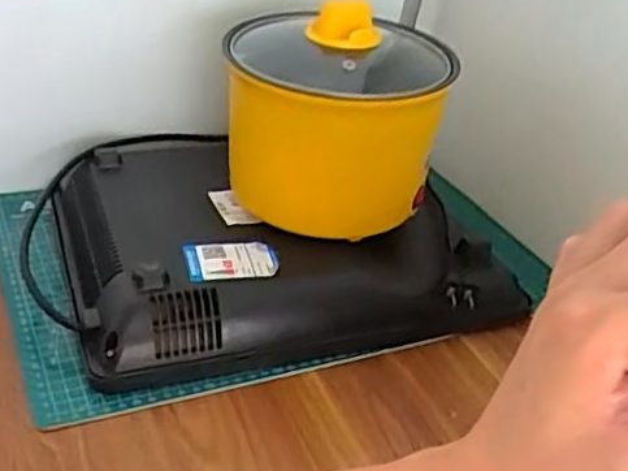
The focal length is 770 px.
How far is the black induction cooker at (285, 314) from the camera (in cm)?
61.9
